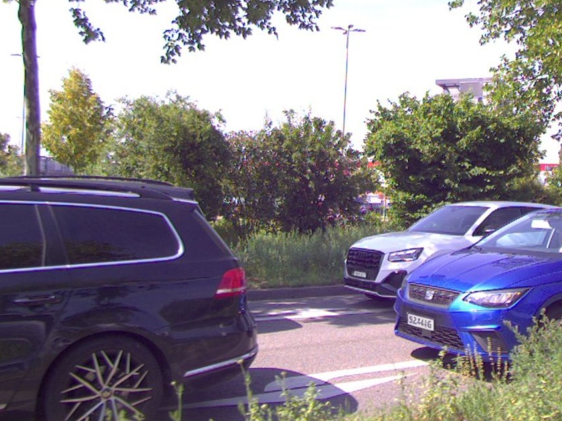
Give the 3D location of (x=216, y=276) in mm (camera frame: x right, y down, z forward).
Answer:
(-390, 395, 4185)

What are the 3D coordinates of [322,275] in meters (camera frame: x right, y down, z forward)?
(0.70, 1.04, 10.98)

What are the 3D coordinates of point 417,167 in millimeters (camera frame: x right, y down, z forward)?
(4683, -1420, 22116)

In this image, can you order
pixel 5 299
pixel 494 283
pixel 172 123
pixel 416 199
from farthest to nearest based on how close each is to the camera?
pixel 416 199 → pixel 172 123 → pixel 494 283 → pixel 5 299

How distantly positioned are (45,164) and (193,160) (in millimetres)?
55401

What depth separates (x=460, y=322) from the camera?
17.2ft

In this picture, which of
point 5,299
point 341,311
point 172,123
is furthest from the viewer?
point 172,123

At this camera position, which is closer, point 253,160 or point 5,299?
point 5,299

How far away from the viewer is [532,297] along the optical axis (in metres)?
5.13

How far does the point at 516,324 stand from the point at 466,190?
54.3 feet

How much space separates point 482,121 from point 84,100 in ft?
47.6

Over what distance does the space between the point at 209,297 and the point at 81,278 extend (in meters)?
0.79

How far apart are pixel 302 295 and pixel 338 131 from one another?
37.5ft

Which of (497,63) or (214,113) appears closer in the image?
(214,113)

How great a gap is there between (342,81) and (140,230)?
38883mm

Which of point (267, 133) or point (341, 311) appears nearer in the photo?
point (341, 311)

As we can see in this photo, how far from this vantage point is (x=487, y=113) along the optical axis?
22123mm

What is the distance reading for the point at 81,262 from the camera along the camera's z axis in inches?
151

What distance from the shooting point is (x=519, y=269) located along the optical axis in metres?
5.36

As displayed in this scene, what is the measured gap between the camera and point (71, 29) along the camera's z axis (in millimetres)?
11902

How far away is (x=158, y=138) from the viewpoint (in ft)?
55.8

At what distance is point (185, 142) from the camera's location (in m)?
17.7

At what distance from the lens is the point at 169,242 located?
4.21 metres
